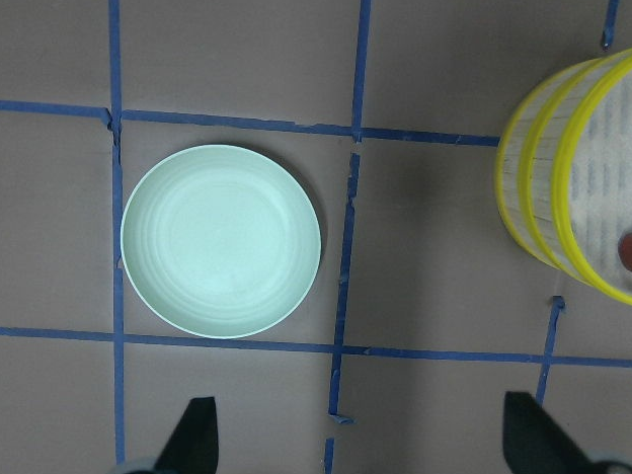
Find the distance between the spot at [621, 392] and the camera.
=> Maybe 56.0 centimeters.
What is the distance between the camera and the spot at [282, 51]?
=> 45.6 centimeters, roughly.
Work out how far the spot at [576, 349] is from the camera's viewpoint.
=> Roughly 54.3 centimeters from the viewpoint.
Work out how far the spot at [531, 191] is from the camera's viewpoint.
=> Around 40.8 centimeters.
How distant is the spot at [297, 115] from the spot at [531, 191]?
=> Estimated: 23.1 centimeters.
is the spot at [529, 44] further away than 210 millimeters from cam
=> Yes
